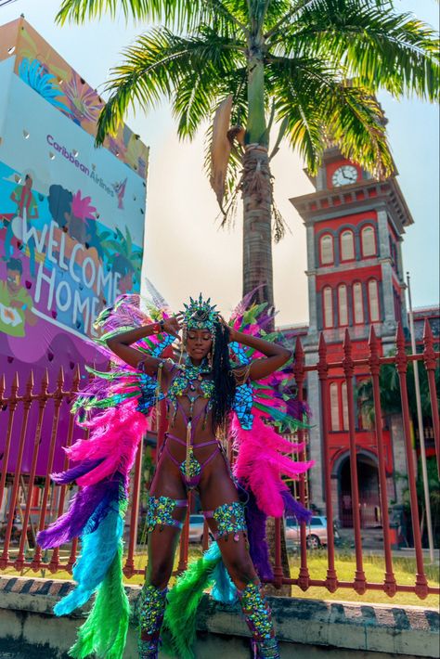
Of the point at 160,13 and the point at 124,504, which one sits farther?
the point at 160,13

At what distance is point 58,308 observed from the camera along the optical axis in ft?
39.9

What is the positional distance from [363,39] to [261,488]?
625 cm

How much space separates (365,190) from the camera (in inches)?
1253

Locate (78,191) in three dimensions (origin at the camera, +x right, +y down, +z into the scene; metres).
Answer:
(-3.37, -3.28, 13.05)

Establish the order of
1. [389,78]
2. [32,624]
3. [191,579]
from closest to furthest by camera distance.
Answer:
[191,579] → [32,624] → [389,78]

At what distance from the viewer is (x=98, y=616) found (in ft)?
11.8

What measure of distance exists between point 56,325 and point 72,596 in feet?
29.6

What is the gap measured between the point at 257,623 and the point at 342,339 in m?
28.0

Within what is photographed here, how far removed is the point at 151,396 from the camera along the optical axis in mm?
3744

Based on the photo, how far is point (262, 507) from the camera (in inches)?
143

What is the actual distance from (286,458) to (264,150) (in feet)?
14.5

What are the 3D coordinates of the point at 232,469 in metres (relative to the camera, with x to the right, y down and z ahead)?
(0.09, 0.99, 3.87)

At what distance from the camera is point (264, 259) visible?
6.34 m

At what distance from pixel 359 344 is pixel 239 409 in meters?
26.5

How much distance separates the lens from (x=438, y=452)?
3.29 meters

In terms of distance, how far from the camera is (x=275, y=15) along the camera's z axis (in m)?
8.16

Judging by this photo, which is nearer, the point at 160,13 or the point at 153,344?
the point at 153,344

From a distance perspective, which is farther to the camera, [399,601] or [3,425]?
[3,425]

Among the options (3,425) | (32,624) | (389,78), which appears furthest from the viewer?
(3,425)

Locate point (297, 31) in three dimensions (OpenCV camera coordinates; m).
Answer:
(1.11, -4.28, 7.87)

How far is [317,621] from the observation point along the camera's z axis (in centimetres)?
328

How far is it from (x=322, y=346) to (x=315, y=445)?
25.7m
